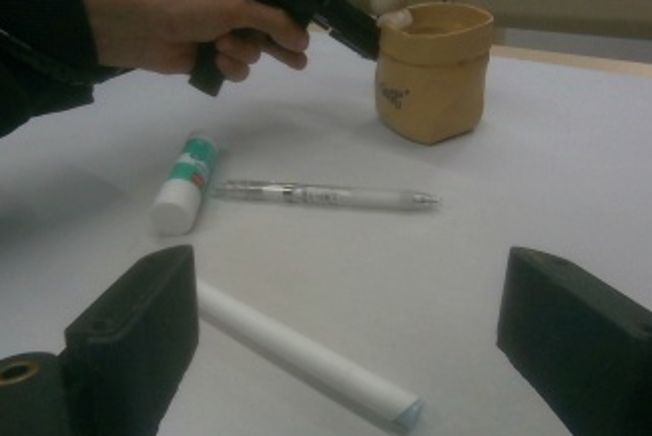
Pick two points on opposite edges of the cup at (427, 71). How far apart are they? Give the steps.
Real size: about 7.3 cm
Endpoints: (378, 65), (484, 79)
Apparent size = sqrt((484 - 378)^2 + (79 - 65)^2) = 107 px
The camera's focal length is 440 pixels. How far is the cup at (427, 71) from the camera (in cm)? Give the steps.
Depth = focal length * real size / apparent size = 440 * 7.3 / 107 = 30.0 cm
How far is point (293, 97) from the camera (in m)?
0.422
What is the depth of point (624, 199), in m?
0.249
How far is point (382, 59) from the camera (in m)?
0.313
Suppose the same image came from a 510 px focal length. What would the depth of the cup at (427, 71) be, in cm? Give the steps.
Depth = focal length * real size / apparent size = 510 * 7.3 / 107 = 34.8 cm
